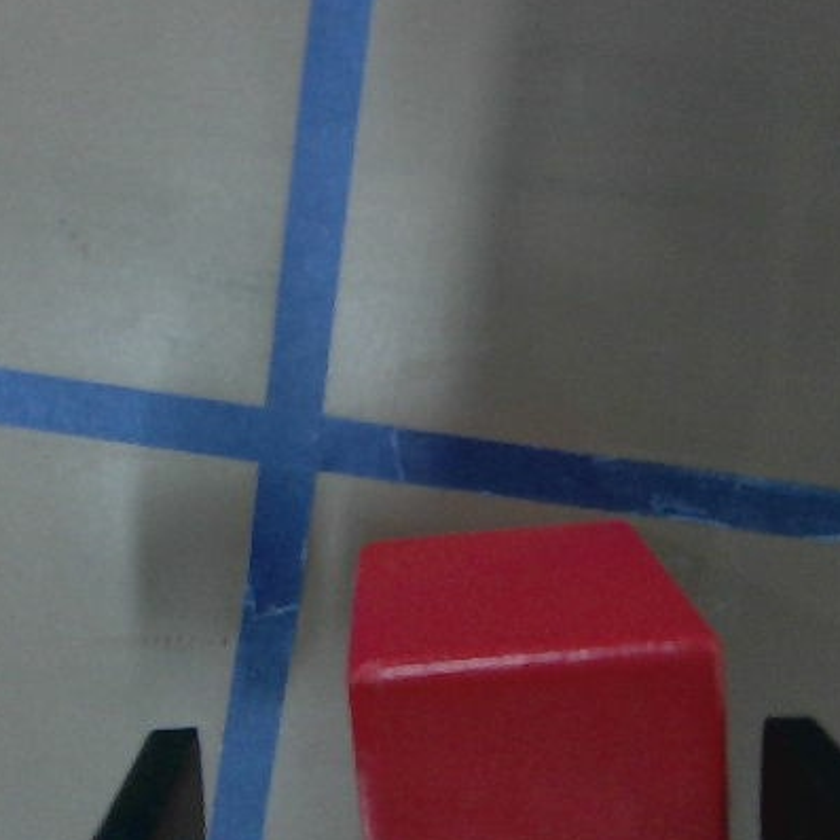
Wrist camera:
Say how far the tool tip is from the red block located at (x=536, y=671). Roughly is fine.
roughly 0.04 m
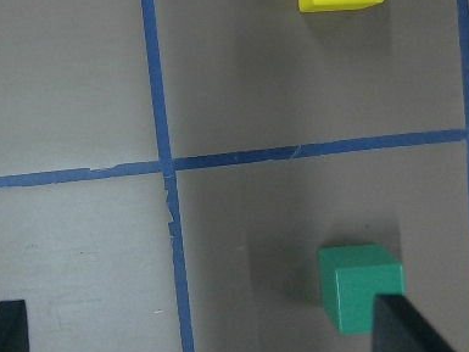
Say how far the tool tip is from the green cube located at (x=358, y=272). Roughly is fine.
roughly 0.29 m
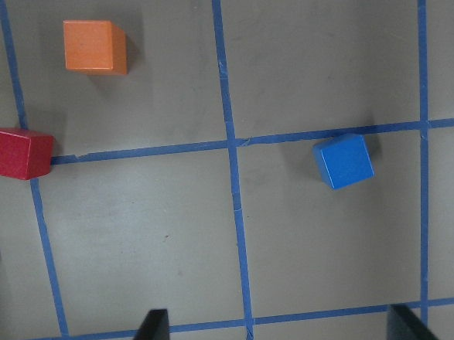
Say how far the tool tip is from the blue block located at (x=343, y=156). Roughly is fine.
roughly 0.27 m
